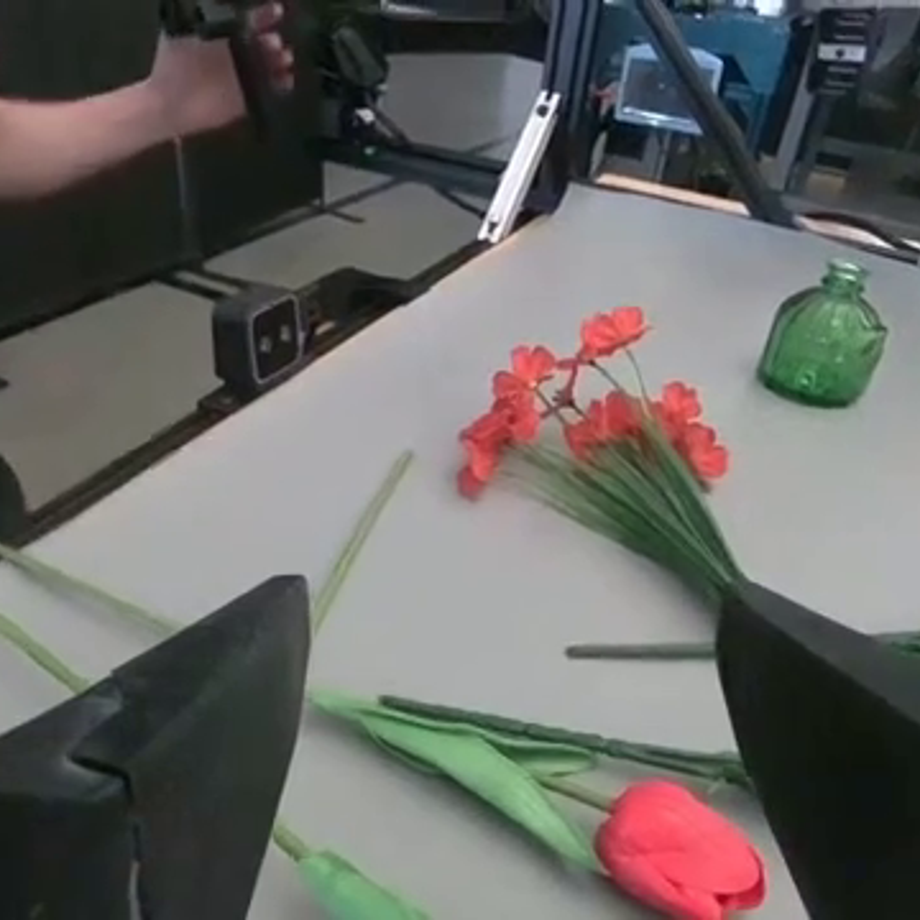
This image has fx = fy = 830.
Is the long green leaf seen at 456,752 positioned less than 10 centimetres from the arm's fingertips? no
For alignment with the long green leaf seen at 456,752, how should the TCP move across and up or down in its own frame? left 0.6 centimetres, down 12.5 centimetres
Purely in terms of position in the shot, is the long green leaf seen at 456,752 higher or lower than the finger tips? lower
